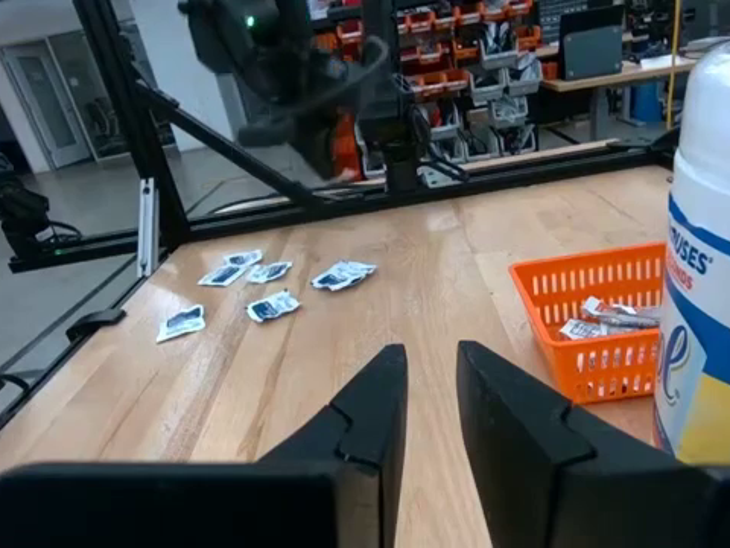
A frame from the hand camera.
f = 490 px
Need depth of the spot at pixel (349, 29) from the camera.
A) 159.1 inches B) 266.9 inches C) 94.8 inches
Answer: C
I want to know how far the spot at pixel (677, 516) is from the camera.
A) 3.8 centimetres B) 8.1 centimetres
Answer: A
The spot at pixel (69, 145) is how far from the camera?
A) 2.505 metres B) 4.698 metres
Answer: B
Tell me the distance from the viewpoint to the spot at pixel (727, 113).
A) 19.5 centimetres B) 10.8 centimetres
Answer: B
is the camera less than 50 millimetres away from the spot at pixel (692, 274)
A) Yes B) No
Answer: B
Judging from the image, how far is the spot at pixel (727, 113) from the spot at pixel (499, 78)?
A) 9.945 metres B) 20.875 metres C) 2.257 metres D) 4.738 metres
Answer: C
